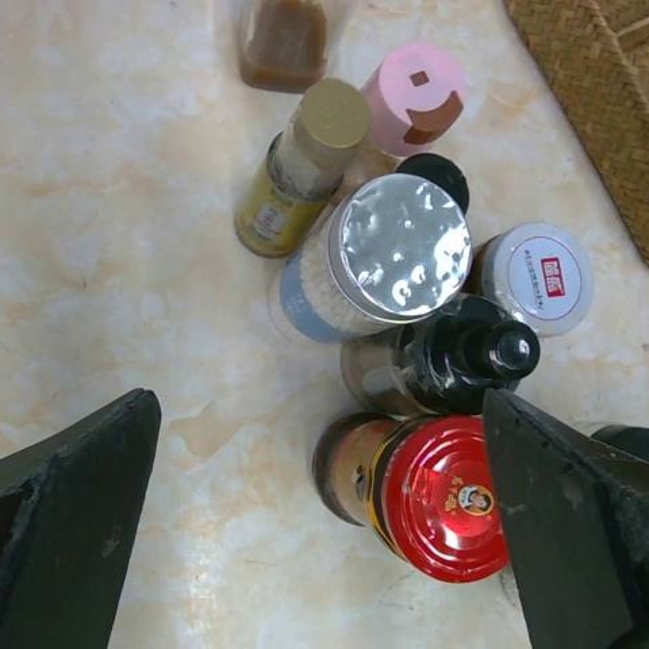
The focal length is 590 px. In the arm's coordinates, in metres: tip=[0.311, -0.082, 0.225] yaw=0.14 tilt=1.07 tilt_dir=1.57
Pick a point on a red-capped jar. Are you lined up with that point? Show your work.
Red-capped jar: pixel (402, 472)
Spot straight below the gripper: (231, 417)
Offset right in the image ≈ 0.053 m
Offset up in the image ≈ -0.023 m
Image right, in the arm's axes = (cos(yaw), sin(yaw)) = (cos(0.14), sin(0.14)) = (0.990, 0.140)
Image up, in the arm's axes = (-sin(yaw), cos(yaw)) = (-0.140, 0.990)
Move = offset right * image right + offset up * image up = 0.053 * (0.990, 0.140) + (-0.023) * (-0.140, 0.990) = (0.056, -0.015) m
Target = tip + move = (0.311, -0.082) + (0.056, -0.015) = (0.367, -0.097) m
Length of the move = sqrt(0.056^2 + (-0.015)^2) = 0.058 m
Lined up (within 0.02 m)? 0.058 >= 0.02, so no
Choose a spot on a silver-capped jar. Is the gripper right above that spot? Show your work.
Silver-capped jar: pixel (377, 269)
Spot straight below the gripper: (231, 417)
Offset right in the image ≈ 0.038 m
Offset up in the image ≈ 0.053 m
Image right, in the arm's axes = (cos(yaw), sin(yaw)) = (cos(0.14), sin(0.14)) = (0.990, 0.140)
Image up, in the arm's axes = (-sin(yaw), cos(yaw)) = (-0.140, 0.990)
Move = offset right * image right + offset up * image up = 0.038 * (0.990, 0.140) + 0.053 * (-0.140, 0.990) = (0.030, 0.058) m
Target = tip + move = (0.311, -0.082) + (0.030, 0.058) = (0.341, -0.024) m
Length of the move = sqrt(0.030^2 + 0.058^2) = 0.065 m
Lined up (within 0.02 m)? 0.065 >= 0.02, so no
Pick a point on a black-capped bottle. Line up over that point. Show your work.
Black-capped bottle: pixel (421, 368)
Spot straight below the gripper: (231, 417)
Offset right in the image ≈ 0.075 m
Offset up in the image ≈ 0.022 m
Image right, in the arm's axes = (cos(yaw), sin(yaw)) = (cos(0.14), sin(0.14)) = (0.990, 0.140)
Image up, in the arm's axes = (-sin(yaw), cos(yaw)) = (-0.140, 0.990)
Move = offset right * image right + offset up * image up = 0.075 * (0.990, 0.140) + 0.022 * (-0.140, 0.990) = (0.071, 0.032) m
Target = tip + move = (0.311, -0.082) + (0.071, 0.032) = (0.382, -0.050) m
Length of the move = sqrt(0.071^2 + 0.032^2) = 0.078 m
Lined up already (within 0.02 m)? 0.078 >= 0.02, so no
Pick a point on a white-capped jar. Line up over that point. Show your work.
White-capped jar: pixel (533, 273)
Spot straight below the gripper: (231, 417)
Offset right in the image ≈ 0.142 m
Offset up in the image ≈ 0.073 m
Image right, in the arm's axes = (cos(yaw), sin(yaw)) = (cos(0.14), sin(0.14)) = (0.990, 0.140)
Image up, in the arm's axes = (-sin(yaw), cos(yaw)) = (-0.140, 0.990)
Move = offset right * image right + offset up * image up = 0.142 * (0.990, 0.140) + 0.073 * (-0.140, 0.990) = (0.130, 0.092) m
Target = tip + move = (0.311, -0.082) + (0.130, 0.092) = (0.441, 0.010) m
Length of the move = sqrt(0.130^2 + 0.092^2) = 0.159 m
Lined up already (within 0.02 m)? 0.159 >= 0.02, so no
